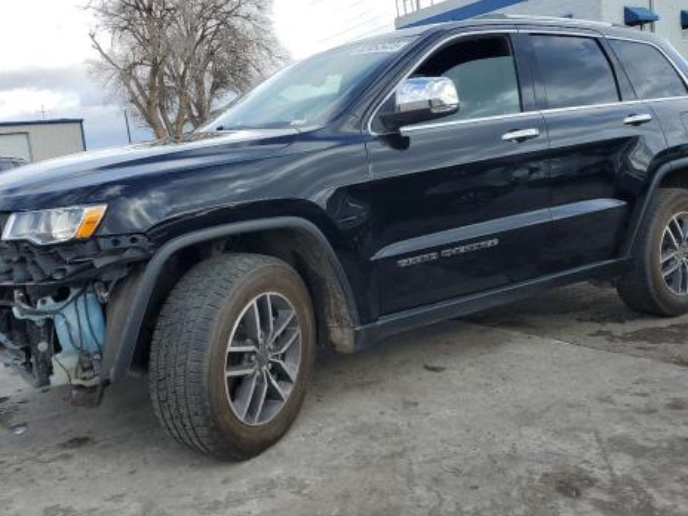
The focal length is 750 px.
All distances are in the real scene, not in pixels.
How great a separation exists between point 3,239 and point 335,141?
1430 mm

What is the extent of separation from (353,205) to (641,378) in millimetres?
1733

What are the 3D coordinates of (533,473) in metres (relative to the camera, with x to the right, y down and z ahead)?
(0.71, 0.81, 2.85)

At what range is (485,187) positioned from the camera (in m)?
3.83

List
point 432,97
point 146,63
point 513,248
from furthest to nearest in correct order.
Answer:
point 146,63, point 513,248, point 432,97

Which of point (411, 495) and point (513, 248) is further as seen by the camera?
point (513, 248)

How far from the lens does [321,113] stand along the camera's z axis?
3.58 meters

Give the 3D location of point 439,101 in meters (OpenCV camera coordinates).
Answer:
(0.43, -0.70, 3.38)

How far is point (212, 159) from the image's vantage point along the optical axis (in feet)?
10.1

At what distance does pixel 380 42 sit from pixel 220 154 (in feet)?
4.48

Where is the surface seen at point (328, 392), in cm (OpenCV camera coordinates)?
(-8, 70, 391)

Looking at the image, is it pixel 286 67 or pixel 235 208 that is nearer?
pixel 235 208

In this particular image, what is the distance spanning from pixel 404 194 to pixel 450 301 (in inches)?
24.5

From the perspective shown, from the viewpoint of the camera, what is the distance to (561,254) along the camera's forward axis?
167 inches

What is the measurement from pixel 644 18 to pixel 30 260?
2833cm

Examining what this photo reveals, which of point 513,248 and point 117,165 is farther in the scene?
point 513,248

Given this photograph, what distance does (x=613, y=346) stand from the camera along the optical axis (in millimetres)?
4399

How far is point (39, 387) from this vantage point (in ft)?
10.1

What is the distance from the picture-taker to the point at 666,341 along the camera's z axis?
4.43m

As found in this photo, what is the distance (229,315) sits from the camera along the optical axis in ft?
9.60

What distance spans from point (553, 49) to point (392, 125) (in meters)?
1.47

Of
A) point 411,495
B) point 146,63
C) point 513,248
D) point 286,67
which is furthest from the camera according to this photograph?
point 146,63

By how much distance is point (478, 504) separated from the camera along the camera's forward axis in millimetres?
2640
